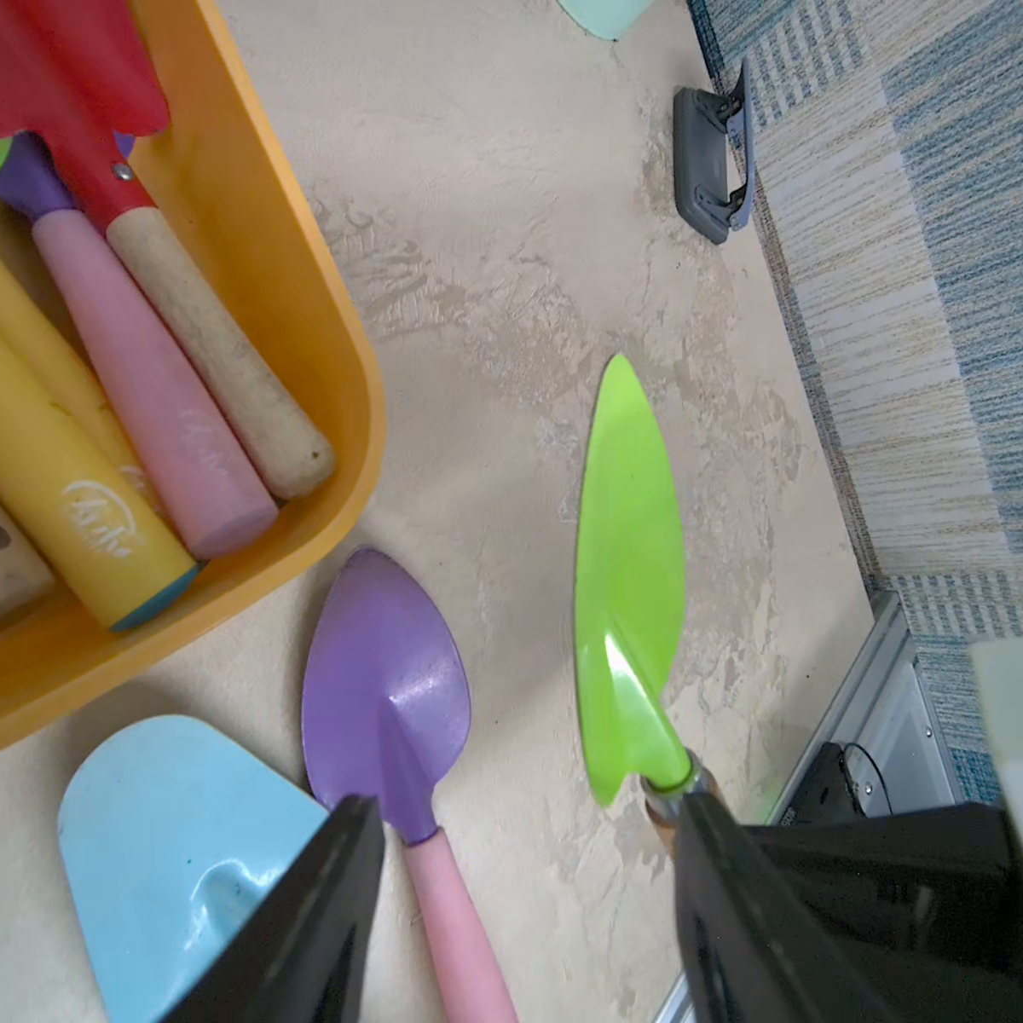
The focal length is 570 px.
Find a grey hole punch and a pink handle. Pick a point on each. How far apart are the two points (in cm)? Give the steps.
Grey hole punch: pixel (715, 210), depth ≈ 42.2 cm
Pink handle: pixel (221, 505), depth ≈ 15.5 cm
Gap across the image ≈ 29.7 cm
Depth gap = 42.2 − 15.5 = 26.7 cm
Distance = √(gap across the image² + depth gap²) = √(29.7² + 26.7²) = 39.9 cm
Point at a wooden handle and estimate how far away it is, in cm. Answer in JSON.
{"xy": [283, 442], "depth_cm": 17.0}
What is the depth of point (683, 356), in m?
0.401
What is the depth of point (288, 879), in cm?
7.2
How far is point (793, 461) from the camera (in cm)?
48.1
